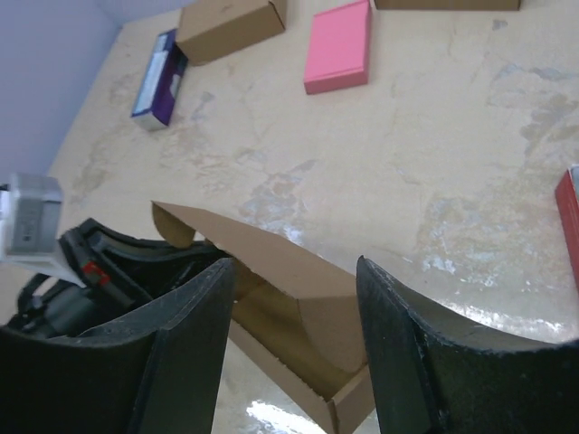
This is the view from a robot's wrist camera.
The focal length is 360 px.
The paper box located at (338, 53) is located 39 cm from the end effector's fingertips.
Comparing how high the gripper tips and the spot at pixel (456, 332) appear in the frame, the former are higher.
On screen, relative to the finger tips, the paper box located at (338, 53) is higher.
